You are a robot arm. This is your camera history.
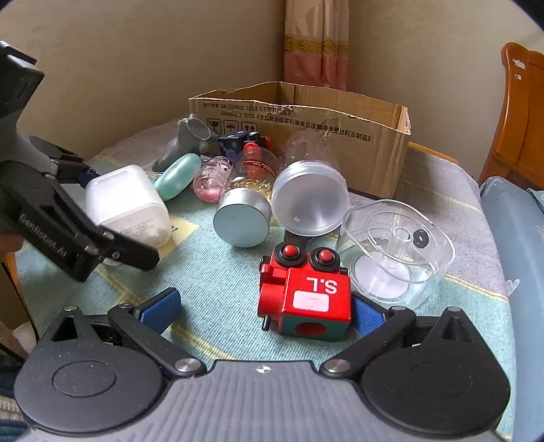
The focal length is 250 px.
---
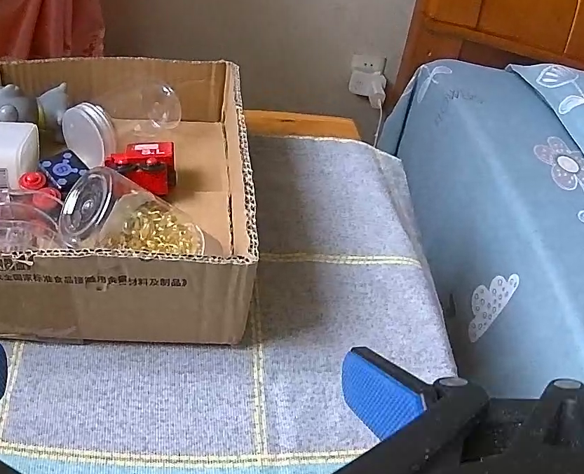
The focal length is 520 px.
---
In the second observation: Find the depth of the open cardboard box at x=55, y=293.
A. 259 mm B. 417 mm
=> A.
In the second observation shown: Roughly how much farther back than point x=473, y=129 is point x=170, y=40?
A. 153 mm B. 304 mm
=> B.
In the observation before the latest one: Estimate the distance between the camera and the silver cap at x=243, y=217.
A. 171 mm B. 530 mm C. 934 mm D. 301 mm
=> A.
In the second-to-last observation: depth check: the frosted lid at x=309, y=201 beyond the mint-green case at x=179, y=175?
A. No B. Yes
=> A.
